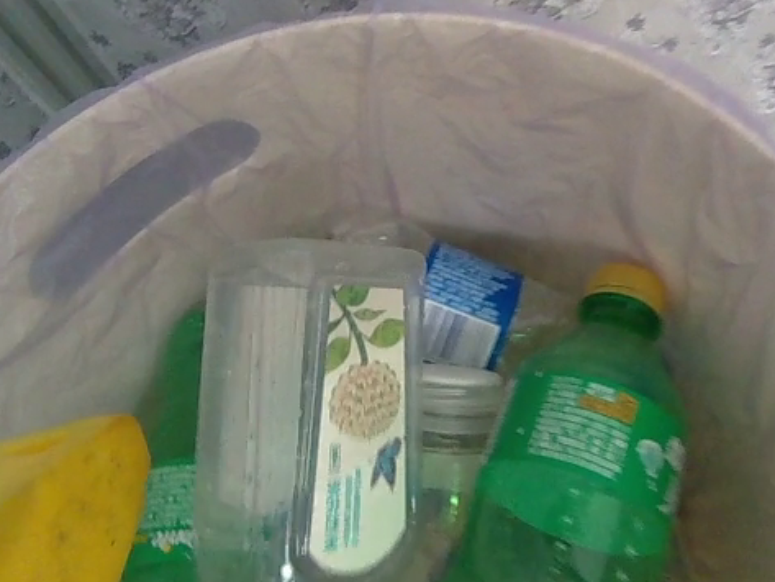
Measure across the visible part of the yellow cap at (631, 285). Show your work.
Real size ≈ 2.8 cm
Endpoints: (593, 275), (666, 294)
Size in the image = sqrt((666 - 593)^2 + (294 - 275)^2) = 75 px
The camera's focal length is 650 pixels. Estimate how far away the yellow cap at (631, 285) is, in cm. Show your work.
Depth = focal length * real size / size in the image = 650 * 2.8 / 75 = 24.3 cm
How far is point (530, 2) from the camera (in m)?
0.389
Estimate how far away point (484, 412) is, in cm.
22.4
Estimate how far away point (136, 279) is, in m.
0.235
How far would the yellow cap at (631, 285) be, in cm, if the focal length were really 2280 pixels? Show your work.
Depth = focal length * real size / size in the image = 2280 * 2.8 / 75 = 85.1 cm
